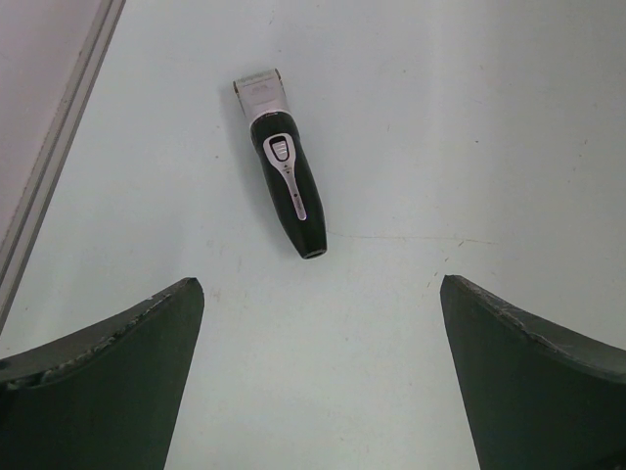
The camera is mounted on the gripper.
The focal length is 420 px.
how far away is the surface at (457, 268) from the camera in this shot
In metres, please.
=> 0.34
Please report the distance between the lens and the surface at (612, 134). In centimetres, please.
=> 37
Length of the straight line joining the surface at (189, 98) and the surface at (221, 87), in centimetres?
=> 3
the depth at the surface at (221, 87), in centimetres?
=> 42
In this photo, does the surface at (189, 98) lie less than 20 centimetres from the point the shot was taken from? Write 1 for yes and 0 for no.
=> 0
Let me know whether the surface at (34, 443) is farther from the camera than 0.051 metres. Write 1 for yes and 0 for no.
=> 1
